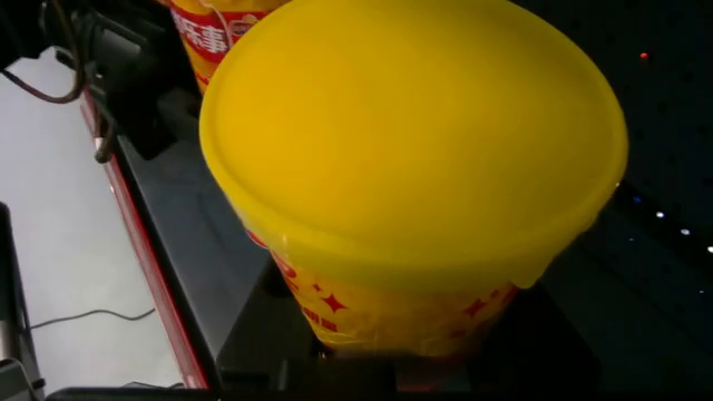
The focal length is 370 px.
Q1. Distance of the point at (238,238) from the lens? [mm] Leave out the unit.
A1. 317

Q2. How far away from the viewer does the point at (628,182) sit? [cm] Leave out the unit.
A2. 27.1

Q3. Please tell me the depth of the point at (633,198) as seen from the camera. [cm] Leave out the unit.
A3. 27.0

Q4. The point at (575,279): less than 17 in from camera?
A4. Yes.

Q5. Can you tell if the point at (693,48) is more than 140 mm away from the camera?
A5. Yes.

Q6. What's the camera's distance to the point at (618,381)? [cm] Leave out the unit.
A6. 25.7

